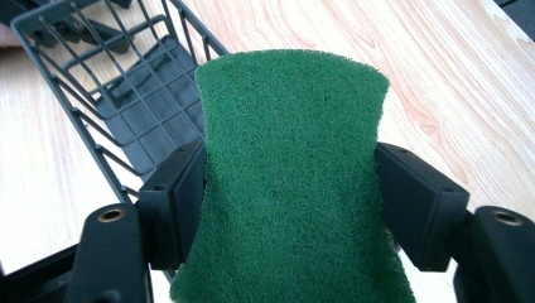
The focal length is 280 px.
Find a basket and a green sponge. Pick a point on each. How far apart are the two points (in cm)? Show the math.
Basket: pixel (116, 95), depth: about 23.3 cm
Green sponge: pixel (292, 245), depth: about 8.2 cm
Difference in the image plane: about 15.6 cm
Depth difference = 23.3 - 8.2 = 15.1 cm
Total distance = sqrt(difference in the image plane^2 + depth difference^2) = sqrt(15.6^2 + 15.1^2) = 21.7 cm
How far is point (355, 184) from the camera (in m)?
0.09
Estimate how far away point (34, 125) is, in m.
0.25
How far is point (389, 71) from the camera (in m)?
0.28
